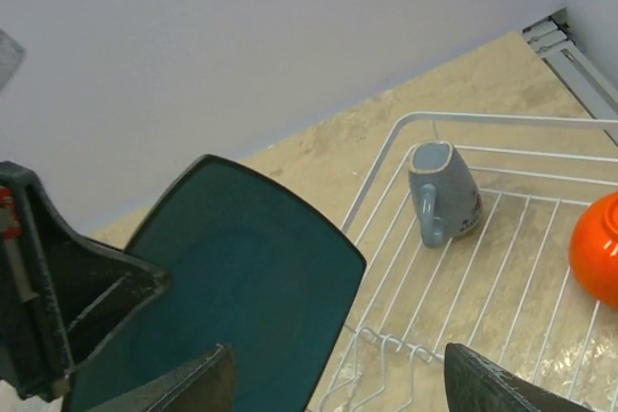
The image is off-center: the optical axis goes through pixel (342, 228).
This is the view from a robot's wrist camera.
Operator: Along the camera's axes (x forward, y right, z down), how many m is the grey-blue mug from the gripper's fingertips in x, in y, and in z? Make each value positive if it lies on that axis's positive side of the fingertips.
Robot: [0.331, 0.102, -0.065]
